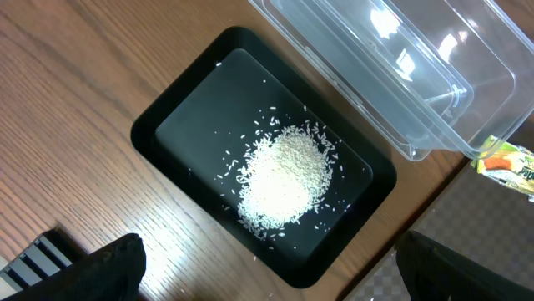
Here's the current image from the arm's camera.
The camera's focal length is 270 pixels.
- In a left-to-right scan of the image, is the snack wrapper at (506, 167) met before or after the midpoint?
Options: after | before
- after
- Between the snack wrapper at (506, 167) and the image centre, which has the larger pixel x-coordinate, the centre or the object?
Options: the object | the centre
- the object
